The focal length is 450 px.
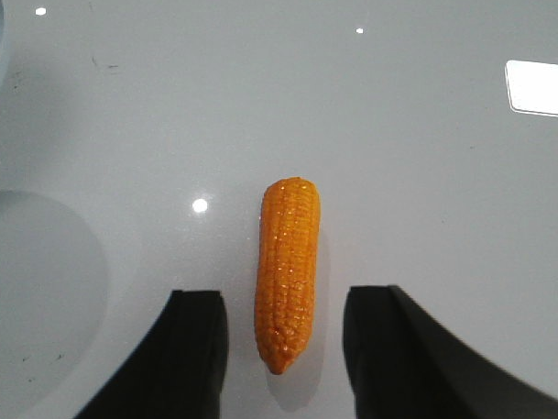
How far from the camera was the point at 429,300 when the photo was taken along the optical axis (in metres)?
0.329

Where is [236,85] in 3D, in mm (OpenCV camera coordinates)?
(-41, -121, 439)

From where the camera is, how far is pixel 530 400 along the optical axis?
0.240 ft

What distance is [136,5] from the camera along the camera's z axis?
50.3cm

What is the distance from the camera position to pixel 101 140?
0.402m

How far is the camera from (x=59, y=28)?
481 mm

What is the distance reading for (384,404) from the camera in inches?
3.10

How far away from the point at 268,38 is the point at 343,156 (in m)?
0.170

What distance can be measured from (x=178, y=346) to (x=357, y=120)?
0.356m

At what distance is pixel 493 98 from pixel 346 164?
165 mm

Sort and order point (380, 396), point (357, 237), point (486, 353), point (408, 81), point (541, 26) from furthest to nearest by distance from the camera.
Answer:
point (541, 26) → point (408, 81) → point (357, 237) → point (486, 353) → point (380, 396)

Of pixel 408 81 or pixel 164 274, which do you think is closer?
pixel 164 274

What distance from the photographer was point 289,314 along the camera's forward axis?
0.923 feet

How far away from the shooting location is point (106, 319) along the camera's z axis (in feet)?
1.050

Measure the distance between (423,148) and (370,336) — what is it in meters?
0.333

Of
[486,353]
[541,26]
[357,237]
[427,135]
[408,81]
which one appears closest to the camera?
[486,353]

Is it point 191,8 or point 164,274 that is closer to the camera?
point 164,274

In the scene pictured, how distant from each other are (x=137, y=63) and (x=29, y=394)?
1.019ft

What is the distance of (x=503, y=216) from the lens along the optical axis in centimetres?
36.5

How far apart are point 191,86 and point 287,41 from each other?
115 mm

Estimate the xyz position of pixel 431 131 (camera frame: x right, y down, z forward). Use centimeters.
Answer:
(13.8, -7.1, 41.0)

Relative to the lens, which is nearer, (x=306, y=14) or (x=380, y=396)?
(x=380, y=396)

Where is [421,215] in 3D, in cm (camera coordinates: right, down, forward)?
(11.5, 0.5, 36.5)
